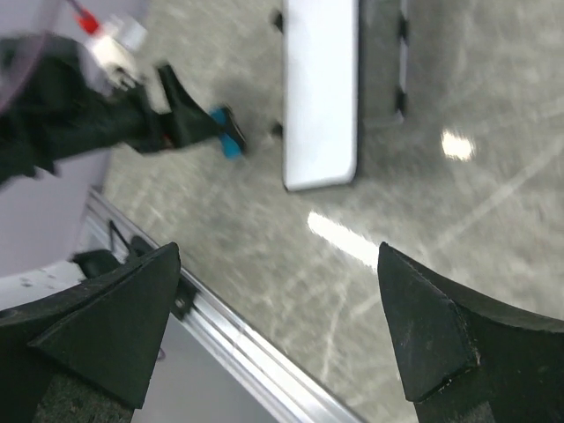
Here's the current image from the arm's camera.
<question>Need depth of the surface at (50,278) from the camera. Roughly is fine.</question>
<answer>47 cm</answer>
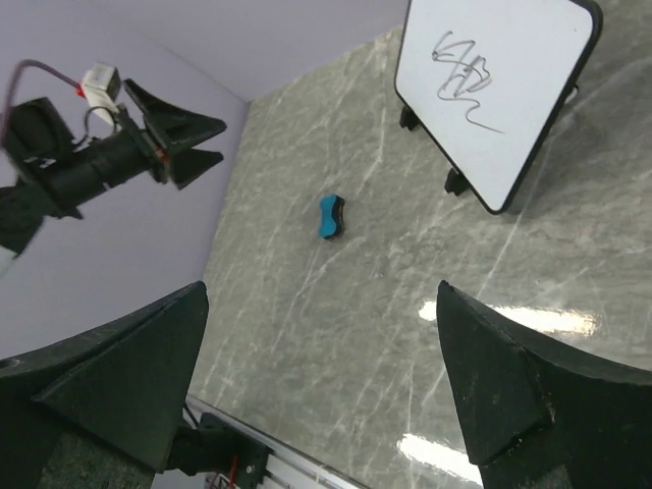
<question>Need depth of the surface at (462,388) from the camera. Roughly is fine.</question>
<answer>12 cm</answer>
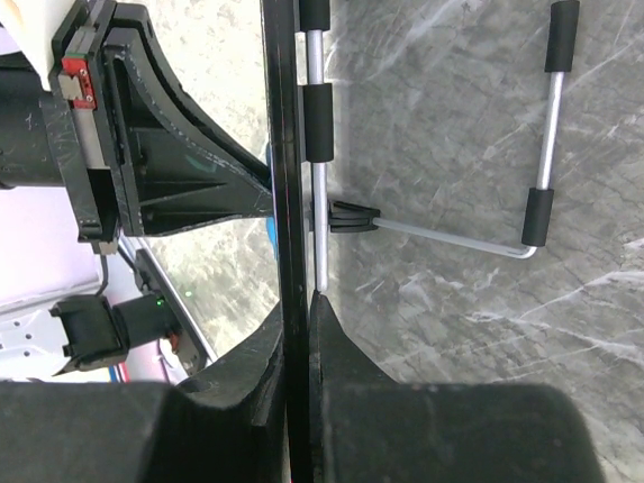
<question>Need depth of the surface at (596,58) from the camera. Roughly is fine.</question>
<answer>17 cm</answer>
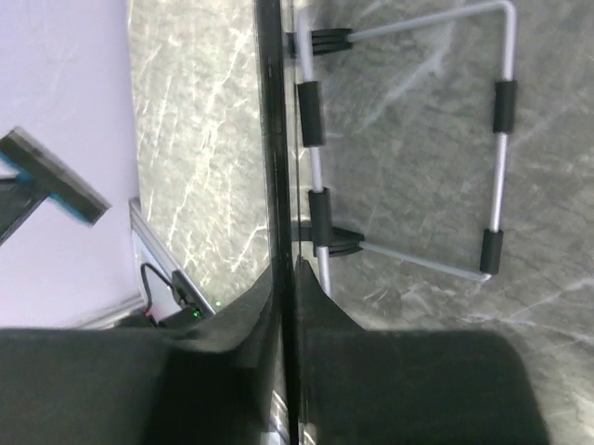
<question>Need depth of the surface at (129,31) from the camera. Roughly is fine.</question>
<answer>51 cm</answer>
